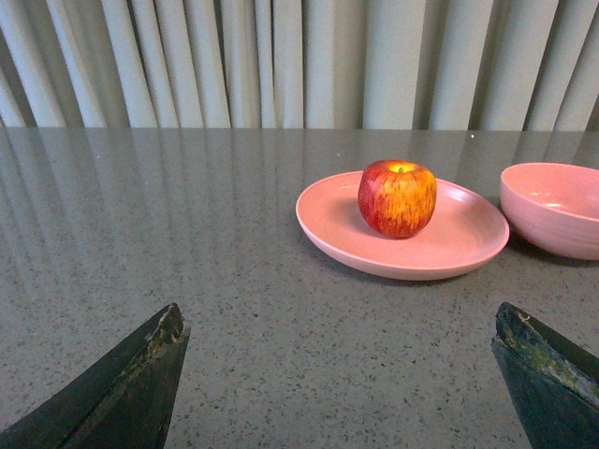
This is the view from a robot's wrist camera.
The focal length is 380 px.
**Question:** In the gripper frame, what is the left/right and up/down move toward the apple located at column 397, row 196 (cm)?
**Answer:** Right: 7.5 cm; down: 6.5 cm.

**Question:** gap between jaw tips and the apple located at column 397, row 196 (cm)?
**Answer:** About 23.4 cm.

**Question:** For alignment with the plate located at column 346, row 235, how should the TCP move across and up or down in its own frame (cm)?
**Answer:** Right: 3.7 cm; down: 11.4 cm.

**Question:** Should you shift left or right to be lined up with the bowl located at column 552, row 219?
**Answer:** Right.

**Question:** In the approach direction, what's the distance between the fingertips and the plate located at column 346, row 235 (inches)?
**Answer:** About 9.1 in.

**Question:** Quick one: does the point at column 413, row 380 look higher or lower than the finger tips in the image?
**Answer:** Lower.

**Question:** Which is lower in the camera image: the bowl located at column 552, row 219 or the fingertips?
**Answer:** The fingertips.

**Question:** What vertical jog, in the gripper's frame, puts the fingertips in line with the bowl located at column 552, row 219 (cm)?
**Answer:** Down: 7.2 cm.

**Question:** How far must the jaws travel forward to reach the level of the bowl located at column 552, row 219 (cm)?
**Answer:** About 18.4 cm.

